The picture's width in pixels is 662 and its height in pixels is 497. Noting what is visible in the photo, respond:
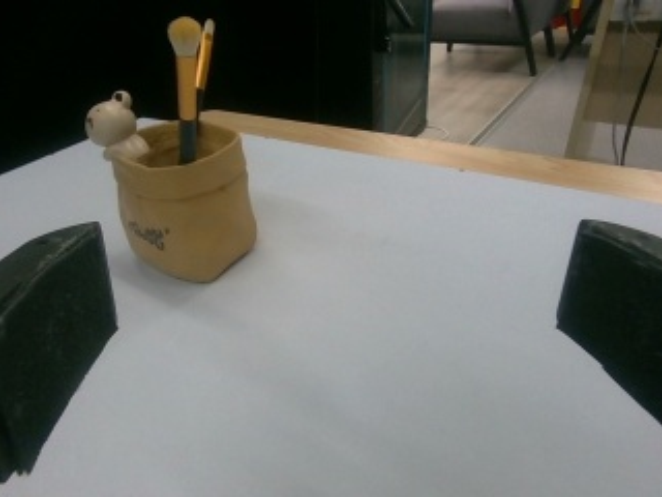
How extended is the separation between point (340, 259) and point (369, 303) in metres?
0.04

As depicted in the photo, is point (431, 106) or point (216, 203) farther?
point (431, 106)

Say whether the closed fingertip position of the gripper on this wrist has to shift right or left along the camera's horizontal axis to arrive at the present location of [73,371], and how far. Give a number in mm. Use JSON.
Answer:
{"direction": "left", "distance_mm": 44}

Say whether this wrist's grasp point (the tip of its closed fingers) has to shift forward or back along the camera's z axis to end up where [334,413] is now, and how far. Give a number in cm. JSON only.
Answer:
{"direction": "forward", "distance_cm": 7.7}

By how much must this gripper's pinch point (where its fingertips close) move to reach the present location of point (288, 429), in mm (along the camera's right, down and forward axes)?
(-19, 68, 72)

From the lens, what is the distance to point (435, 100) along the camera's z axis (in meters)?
2.75

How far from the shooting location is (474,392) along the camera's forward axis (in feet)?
0.64

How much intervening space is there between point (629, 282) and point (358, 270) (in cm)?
20.4

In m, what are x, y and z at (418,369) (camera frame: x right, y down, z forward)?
(0.040, 0.055, 0.207)

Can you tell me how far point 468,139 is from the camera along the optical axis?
7.222 feet

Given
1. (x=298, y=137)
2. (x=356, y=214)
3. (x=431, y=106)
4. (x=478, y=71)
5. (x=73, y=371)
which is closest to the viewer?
(x=73, y=371)

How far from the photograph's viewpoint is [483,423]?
0.18 meters

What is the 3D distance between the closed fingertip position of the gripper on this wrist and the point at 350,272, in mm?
157

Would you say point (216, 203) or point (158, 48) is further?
point (158, 48)

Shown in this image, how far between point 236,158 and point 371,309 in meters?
0.11

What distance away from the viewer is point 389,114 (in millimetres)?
1730

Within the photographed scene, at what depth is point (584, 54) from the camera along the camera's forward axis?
334.6 centimetres

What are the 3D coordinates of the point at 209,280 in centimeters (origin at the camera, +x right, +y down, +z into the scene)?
(-7.3, 1.9, 26.6)

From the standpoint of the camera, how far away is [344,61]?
1.43 metres

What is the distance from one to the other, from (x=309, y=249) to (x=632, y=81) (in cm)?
134.3

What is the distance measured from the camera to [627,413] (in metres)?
0.18

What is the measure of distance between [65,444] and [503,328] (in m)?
0.20

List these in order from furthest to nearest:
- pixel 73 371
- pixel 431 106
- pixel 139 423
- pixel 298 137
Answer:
pixel 431 106, pixel 298 137, pixel 139 423, pixel 73 371

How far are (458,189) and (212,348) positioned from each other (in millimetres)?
219

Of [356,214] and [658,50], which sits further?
[658,50]

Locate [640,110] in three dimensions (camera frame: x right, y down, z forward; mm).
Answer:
(847, -378, 1278)

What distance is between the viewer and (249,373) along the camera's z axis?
21.0 cm
